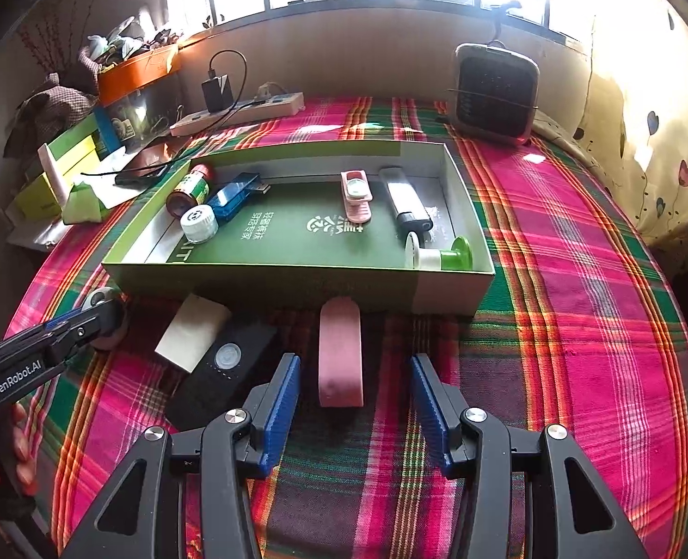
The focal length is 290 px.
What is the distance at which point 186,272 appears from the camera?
0.449 feet

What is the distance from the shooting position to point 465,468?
60 millimetres

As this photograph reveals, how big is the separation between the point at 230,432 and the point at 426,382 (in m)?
0.07

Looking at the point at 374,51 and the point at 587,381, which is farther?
the point at 374,51

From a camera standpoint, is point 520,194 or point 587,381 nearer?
point 587,381

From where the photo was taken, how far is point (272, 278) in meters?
0.13

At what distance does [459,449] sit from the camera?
65 millimetres

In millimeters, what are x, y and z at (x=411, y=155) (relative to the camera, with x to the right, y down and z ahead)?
(56, -105, 220)

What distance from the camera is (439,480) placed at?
0.303ft

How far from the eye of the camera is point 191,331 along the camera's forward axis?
127mm

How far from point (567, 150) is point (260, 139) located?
466mm

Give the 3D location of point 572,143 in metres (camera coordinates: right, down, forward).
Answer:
(0.386, -0.239, 0.326)

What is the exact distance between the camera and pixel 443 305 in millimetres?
137

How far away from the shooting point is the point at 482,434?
0.06 m

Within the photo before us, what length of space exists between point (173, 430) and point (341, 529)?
0.09 meters

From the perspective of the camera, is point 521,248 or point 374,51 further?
point 374,51

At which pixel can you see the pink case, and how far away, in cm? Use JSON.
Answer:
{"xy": [340, 353], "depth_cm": 11.2}

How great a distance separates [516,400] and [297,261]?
0.484ft
